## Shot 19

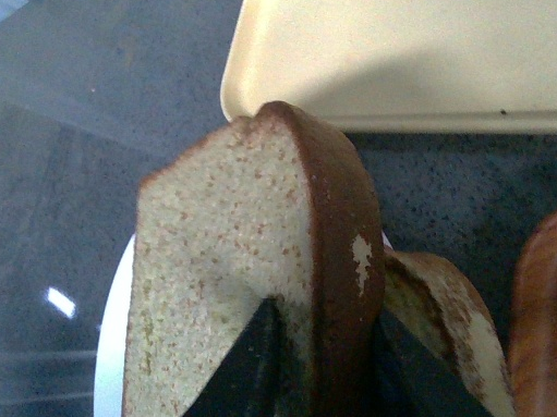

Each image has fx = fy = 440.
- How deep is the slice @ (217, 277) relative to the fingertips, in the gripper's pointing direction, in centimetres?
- 1.4 cm
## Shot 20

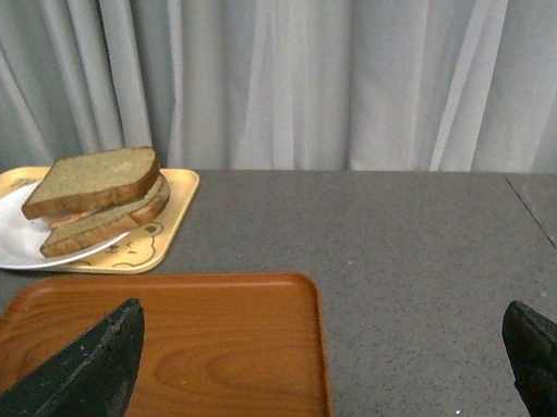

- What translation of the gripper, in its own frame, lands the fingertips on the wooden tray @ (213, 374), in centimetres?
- Left 7.2 cm, then down 23.0 cm, then forward 17.2 cm
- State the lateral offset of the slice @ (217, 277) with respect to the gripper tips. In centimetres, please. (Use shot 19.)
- Left 2.6 cm
